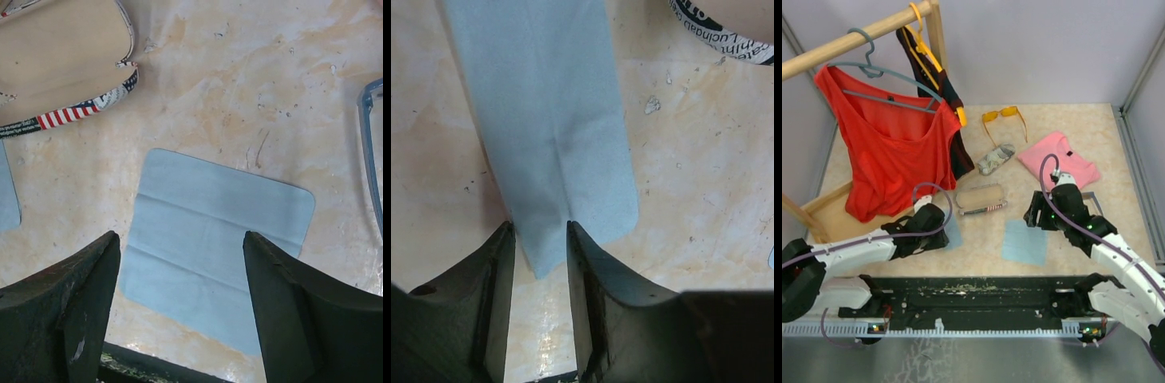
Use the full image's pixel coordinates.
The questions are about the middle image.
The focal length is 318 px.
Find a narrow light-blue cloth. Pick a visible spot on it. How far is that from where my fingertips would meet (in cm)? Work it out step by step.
Where the fingertips would meet: pixel (540, 229), depth ≈ 14.9 cm
Narrow light-blue cloth: pixel (542, 115), depth ≈ 13.9 cm
Ahead = object depth − fingertip depth = 13.9 − 14.9 = -1.0 cm
Right of the fingertips ≈ 0.1 cm
Down from the fingertips ≈ -5.1 cm
Distance = √(ahead² + right² + down²) = √((-1.0)² + 0.1² + (-5.1)²) = 5.2 cm
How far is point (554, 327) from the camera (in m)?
0.183
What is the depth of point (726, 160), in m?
0.181
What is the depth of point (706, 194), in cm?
18.5
